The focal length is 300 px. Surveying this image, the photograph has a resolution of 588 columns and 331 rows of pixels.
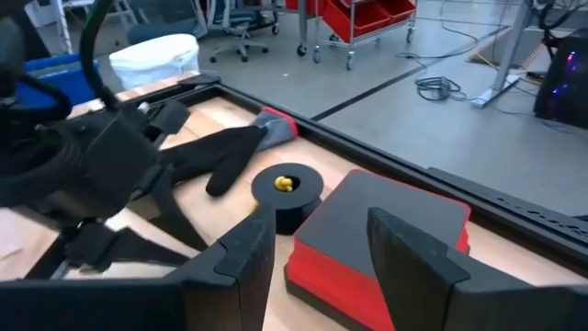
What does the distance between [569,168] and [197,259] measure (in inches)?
77.57

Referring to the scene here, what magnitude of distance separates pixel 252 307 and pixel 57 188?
0.411 ft

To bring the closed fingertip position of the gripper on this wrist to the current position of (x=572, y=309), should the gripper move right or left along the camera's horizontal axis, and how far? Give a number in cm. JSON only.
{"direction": "right", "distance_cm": 2.4}

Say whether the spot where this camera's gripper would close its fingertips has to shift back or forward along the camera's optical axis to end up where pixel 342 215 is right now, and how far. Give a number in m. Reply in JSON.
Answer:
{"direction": "forward", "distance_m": 0.105}

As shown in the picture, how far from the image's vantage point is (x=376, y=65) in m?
2.842

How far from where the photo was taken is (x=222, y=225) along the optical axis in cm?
28.7

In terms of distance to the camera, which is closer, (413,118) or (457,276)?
(457,276)

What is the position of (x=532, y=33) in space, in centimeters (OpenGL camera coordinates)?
(171.7, 96.7, -213.7)

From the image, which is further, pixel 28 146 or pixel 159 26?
pixel 159 26

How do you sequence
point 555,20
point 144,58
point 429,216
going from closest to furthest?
point 429,216 → point 144,58 → point 555,20

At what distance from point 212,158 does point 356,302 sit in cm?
23.9

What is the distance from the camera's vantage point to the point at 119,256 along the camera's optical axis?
187 mm

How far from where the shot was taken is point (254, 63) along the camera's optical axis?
10.289 feet

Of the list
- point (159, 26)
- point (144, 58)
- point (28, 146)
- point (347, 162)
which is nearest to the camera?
point (28, 146)

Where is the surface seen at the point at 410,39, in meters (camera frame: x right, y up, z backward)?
(1.290, 1.428, -3.331)

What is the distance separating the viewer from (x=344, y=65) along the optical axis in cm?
289.9

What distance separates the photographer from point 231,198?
31.9 cm

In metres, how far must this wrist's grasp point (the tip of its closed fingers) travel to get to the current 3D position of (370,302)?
0.103

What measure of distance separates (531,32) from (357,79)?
127.4 centimetres

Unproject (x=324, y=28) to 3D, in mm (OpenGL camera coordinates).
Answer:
(315, 1504, -3213)

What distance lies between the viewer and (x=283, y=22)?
4379 mm

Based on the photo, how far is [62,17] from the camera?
3.539 metres

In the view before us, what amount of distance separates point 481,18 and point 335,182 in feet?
14.296

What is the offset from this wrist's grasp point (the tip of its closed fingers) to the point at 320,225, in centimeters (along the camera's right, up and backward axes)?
(0.7, -2.2, -9.8)

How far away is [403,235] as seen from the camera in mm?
80

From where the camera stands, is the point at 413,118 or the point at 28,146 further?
the point at 413,118

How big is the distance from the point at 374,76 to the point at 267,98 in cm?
98.2
